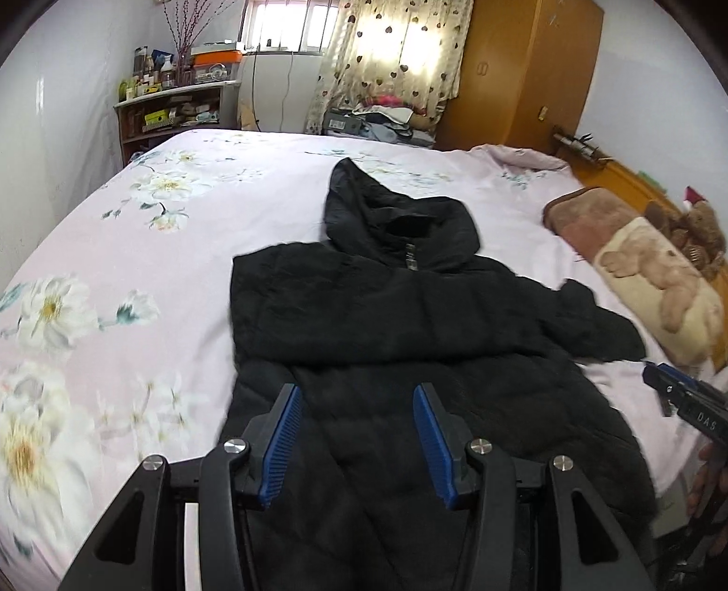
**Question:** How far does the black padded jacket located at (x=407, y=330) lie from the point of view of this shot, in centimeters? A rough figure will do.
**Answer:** 32 cm

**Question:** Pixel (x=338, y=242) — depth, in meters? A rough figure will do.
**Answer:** 0.43 m

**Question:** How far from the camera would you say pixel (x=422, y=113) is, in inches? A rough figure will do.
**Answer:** 63 in

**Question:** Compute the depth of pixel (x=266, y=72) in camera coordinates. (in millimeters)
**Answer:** 1382 mm

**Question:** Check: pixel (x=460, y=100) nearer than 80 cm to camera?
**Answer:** no

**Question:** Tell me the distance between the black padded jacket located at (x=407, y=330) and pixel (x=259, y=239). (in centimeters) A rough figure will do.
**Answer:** 29 cm

